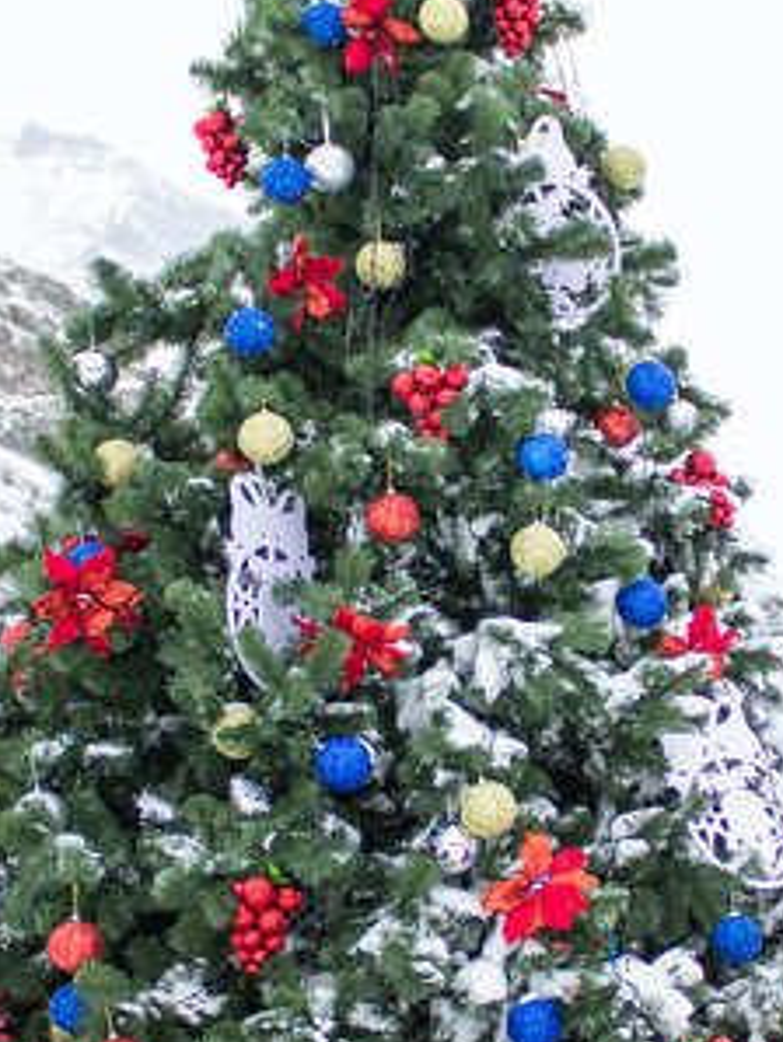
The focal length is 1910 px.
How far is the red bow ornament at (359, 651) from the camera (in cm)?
416.8
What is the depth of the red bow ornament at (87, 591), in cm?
443.8
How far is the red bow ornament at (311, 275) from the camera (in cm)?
457.8
